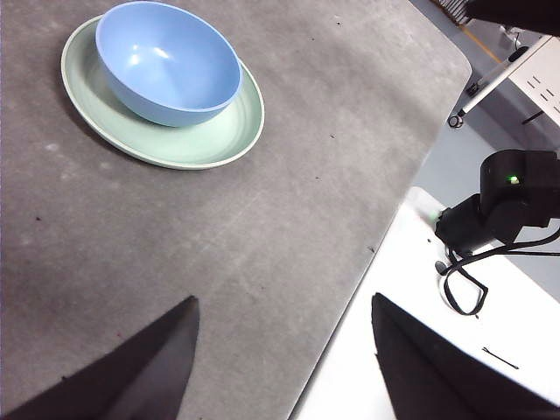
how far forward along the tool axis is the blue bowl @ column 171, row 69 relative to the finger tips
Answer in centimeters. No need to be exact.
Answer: 36 cm
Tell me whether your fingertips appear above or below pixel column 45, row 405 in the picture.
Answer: above
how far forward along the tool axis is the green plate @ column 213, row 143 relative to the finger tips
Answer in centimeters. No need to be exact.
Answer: 31 cm
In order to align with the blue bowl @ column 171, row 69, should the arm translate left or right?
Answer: left
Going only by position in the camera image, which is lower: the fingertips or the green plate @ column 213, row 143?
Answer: the fingertips
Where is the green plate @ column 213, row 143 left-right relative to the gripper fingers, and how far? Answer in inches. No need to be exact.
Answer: left 3 in
